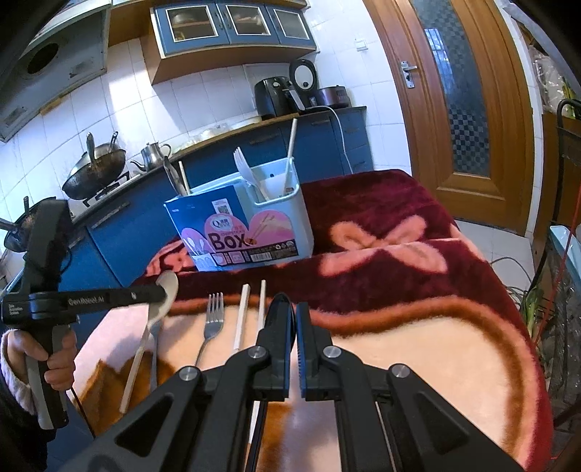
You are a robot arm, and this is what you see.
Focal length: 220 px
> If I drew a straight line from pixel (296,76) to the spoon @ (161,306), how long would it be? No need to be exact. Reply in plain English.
The 3D distance between pixel (296,76) and the spoon @ (161,306) comes to 63 inches.
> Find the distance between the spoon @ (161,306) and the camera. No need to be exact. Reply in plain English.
By my estimate, the spoon @ (161,306) is 8 inches from the camera.
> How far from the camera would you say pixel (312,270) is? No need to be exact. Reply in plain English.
The depth of pixel (312,270) is 10 inches.
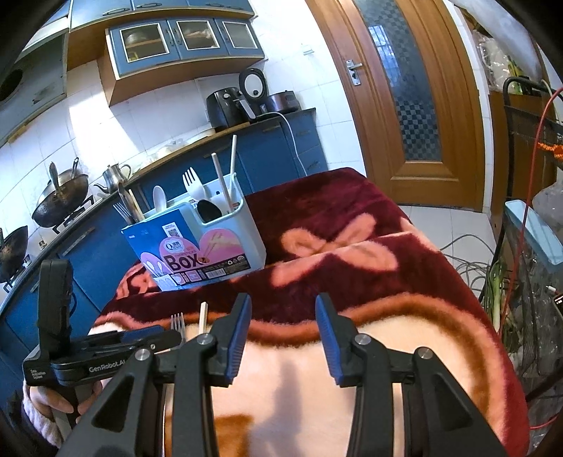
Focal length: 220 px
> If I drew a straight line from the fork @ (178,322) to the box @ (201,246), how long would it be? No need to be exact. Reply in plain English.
The 3D distance between the fork @ (178,322) and the box @ (201,246) comes to 4 inches.
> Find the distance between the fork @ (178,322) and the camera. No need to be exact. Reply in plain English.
By my estimate, the fork @ (178,322) is 9 inches from the camera.
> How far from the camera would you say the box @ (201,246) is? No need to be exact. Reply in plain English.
The depth of the box @ (201,246) is 10 inches.
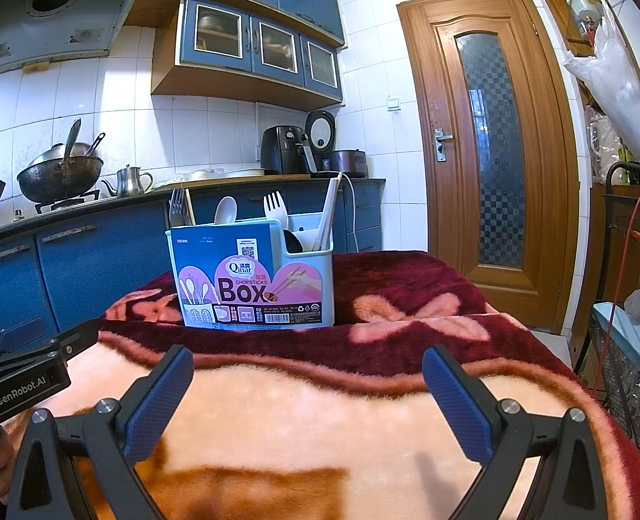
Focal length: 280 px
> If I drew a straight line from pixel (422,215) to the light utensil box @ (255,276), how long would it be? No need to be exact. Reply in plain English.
The 3D distance between pixel (422,215) and the light utensil box @ (255,276) comes to 55 inches.
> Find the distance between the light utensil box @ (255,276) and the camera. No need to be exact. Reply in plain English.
By my estimate, the light utensil box @ (255,276) is 11 inches from the camera.
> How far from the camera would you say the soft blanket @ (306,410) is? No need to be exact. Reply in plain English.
The depth of the soft blanket @ (306,410) is 7 inches.
